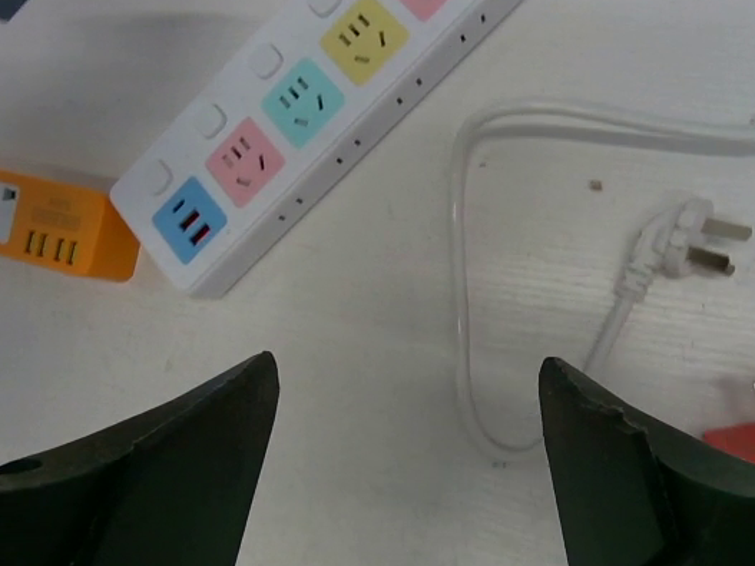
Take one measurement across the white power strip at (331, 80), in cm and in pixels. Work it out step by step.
True span ≈ 8.0 cm
Opposite edges: (272, 20), (385, 134)
Span in the image = √((385 - 272)² + (134 - 20)²) = 161 px
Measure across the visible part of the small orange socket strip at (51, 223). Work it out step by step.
True span ≈ 4.8 cm
Opposite edges: (43, 266), (60, 182)
Span in the image = √((60 - 43)² + (266 - 182)²) = 86 px
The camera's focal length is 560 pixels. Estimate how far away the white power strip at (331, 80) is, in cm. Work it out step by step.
Depth = focal length · true span / span in the image = 560 · 8.0 / 161 = 27.8 cm
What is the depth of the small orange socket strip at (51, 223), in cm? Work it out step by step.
Depth = focal length · true span / span in the image = 560 · 4.8 / 86 = 31.3 cm
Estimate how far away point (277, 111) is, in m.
0.277
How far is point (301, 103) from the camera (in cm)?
27.4
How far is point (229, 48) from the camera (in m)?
0.322
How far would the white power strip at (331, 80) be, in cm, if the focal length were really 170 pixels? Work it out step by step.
Depth = focal length · true span / span in the image = 170 · 8.0 / 161 = 8.4 cm
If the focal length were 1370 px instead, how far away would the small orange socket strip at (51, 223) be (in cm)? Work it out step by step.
Depth = focal length · true span / span in the image = 1370 · 4.8 / 86 = 76.5 cm
